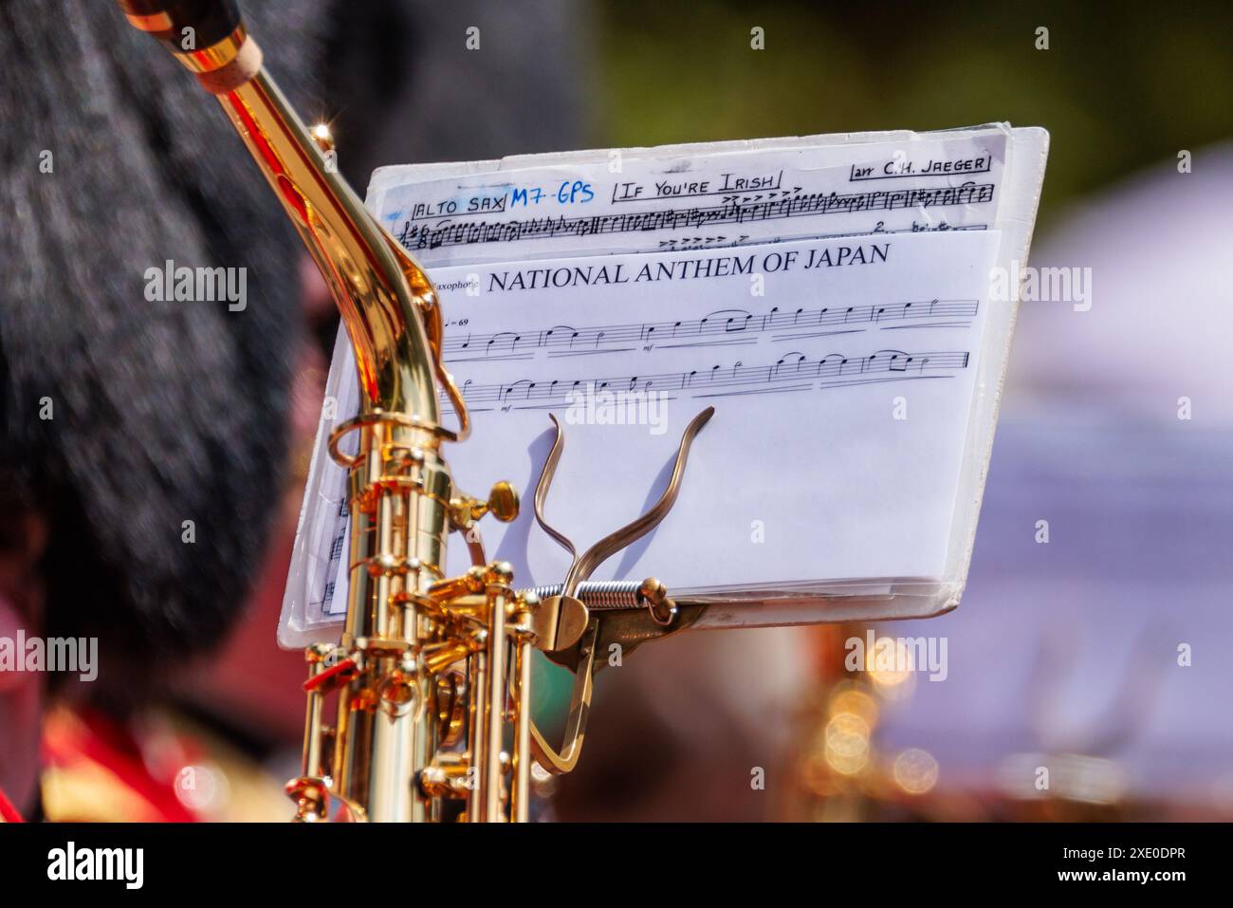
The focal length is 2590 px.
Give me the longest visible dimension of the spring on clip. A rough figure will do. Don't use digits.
Twenty-eight millimetres.
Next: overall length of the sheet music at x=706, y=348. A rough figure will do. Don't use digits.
One hundred eighty-four millimetres.
